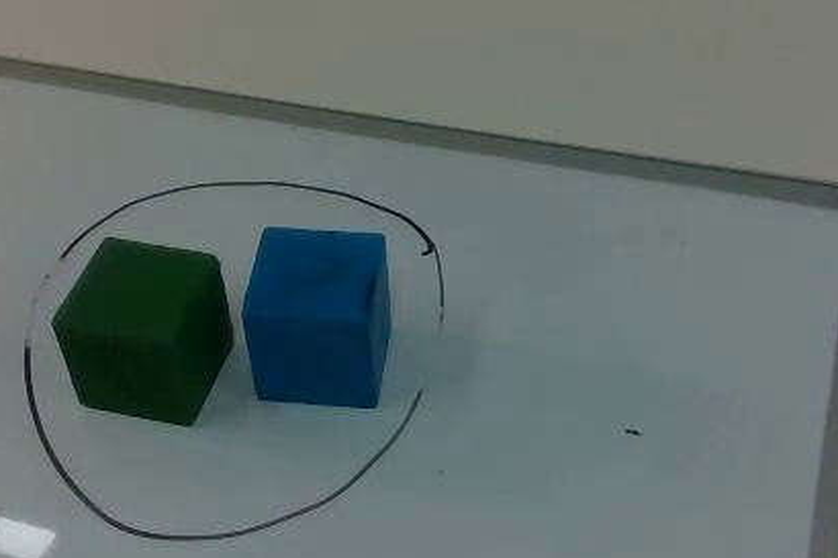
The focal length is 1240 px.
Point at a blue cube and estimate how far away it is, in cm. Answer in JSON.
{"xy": [317, 317], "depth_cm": 45.3}
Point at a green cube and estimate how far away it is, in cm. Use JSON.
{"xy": [142, 328], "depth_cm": 45.8}
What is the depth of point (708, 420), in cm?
48.1
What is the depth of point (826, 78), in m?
0.629
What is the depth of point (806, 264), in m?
0.535
